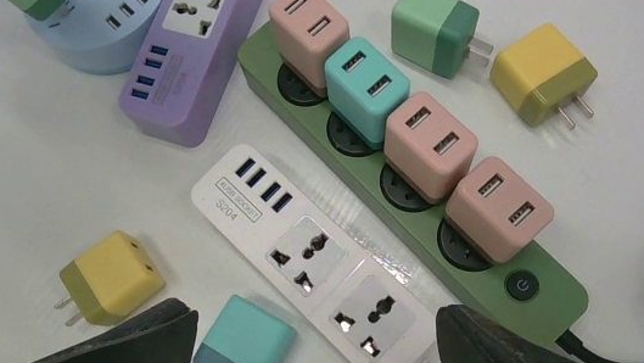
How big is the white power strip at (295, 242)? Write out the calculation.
Physical size ≈ 15.7 cm
Opposite edges: (216, 163), (415, 362)
Size in pixels = √((415 - 216)² + (362 - 163)²) = 281 px
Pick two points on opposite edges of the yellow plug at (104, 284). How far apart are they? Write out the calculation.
Physical size ≈ 4.9 cm
Opposite edges: (76, 305), (148, 254)
Size in pixels = √((148 - 76)² + (305 - 254)²) = 88 px
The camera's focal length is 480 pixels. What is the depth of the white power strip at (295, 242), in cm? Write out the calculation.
Distance = focal length · physical size / size in pixels = 480 · 15.7 / 281 = 26.8 cm
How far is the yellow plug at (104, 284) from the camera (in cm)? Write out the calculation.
Distance = focal length · physical size / size in pixels = 480 · 4.9 / 88 = 26.7 cm
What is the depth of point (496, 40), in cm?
30.5
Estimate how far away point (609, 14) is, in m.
0.299
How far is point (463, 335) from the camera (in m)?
0.125
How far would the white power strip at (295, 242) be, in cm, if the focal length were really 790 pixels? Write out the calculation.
Distance = focal length · physical size / size in pixels = 790 · 15.7 / 281 = 44.1 cm
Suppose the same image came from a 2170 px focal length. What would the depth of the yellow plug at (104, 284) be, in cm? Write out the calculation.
Distance = focal length · physical size / size in pixels = 2170 · 4.9 / 88 = 120.8 cm
